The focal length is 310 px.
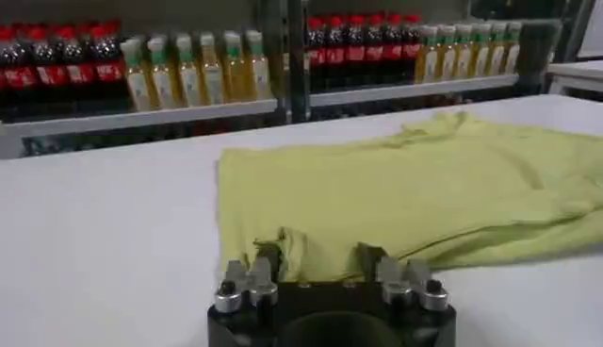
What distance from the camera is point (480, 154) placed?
41.4 cm

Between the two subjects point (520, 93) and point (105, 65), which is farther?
point (520, 93)

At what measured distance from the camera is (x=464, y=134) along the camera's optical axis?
47.9cm

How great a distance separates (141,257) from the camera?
9.75 inches

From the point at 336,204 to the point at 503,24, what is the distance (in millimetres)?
1283

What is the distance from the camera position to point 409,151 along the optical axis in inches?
16.92

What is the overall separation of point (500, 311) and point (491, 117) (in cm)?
47.1

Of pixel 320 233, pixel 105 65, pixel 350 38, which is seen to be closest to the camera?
pixel 320 233

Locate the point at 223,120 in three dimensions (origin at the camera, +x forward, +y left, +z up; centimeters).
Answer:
(115.8, 29.3, 21.3)

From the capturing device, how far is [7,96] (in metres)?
0.843

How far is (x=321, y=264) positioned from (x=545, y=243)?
0.586 ft

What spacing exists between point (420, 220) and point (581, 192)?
18.6 cm

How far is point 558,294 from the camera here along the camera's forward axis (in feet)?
0.672

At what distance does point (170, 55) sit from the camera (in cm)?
93.8

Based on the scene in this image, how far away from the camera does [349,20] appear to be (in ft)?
3.487

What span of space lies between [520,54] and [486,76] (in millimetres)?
174

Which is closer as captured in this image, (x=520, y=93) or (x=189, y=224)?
(x=189, y=224)

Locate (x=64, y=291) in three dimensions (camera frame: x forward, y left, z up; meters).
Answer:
(0.217, 0.168, -0.080)

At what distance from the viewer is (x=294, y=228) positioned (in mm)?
272

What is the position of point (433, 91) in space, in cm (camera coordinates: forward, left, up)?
(117.1, -49.7, 32.3)

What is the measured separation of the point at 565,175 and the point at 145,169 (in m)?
0.508

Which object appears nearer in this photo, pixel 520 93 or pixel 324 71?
pixel 324 71

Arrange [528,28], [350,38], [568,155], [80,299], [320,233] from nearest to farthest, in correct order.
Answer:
[80,299]
[320,233]
[568,155]
[350,38]
[528,28]
